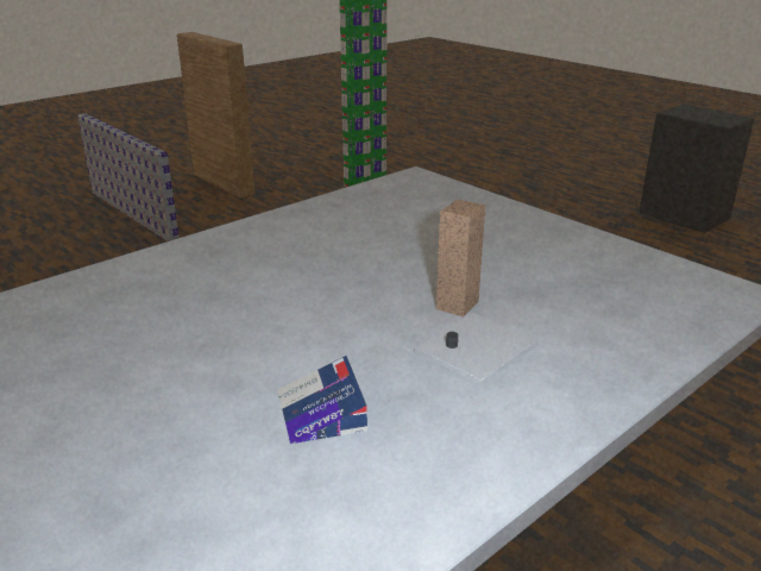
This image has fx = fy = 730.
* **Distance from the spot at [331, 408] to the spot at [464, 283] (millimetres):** 285
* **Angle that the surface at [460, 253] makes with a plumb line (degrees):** 1
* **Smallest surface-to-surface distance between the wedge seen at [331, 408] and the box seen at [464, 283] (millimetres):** 204
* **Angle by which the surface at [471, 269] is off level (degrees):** 90
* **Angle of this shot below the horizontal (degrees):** 28
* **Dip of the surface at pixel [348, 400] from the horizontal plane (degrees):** 22
